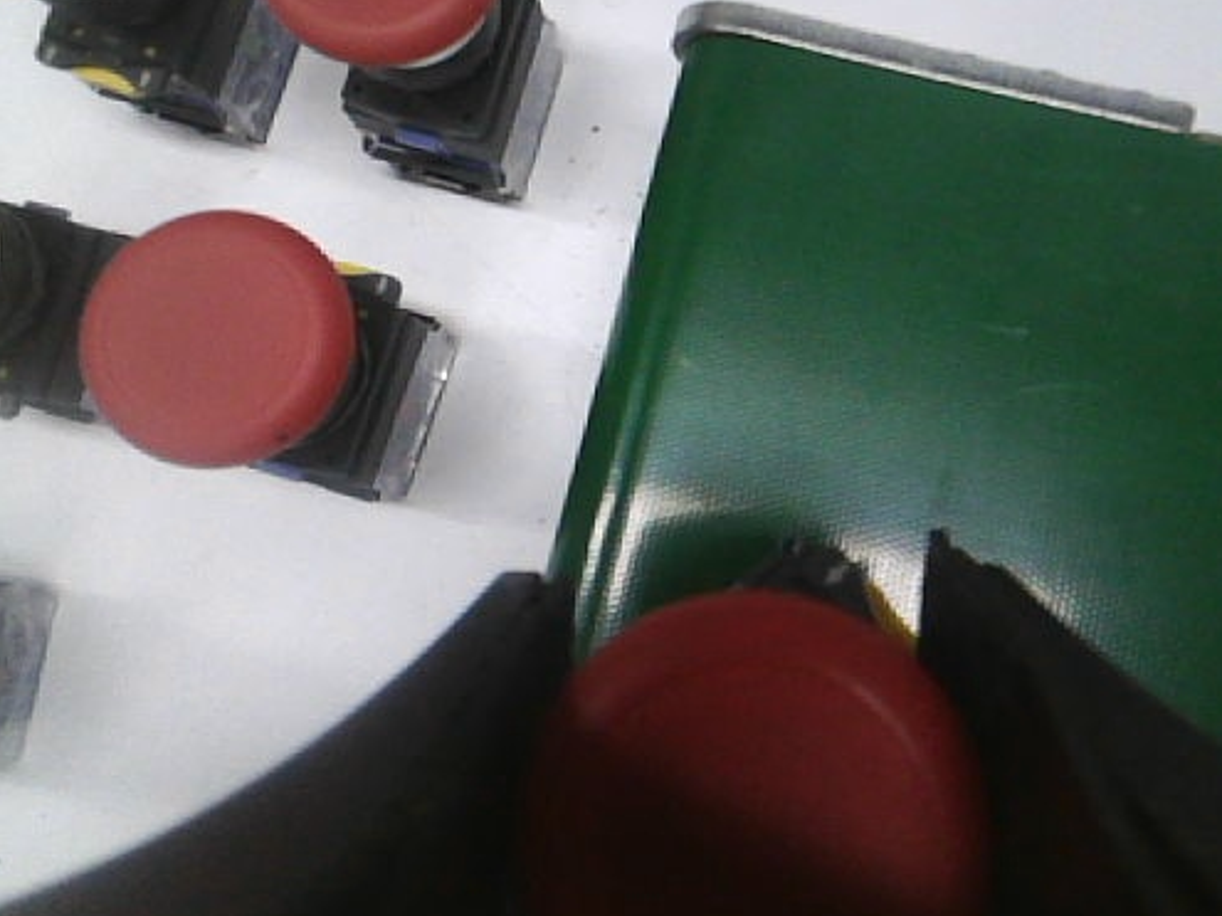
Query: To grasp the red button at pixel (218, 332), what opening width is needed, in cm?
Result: Around 3.8 cm.
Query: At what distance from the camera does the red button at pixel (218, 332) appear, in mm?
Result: Around 174 mm.
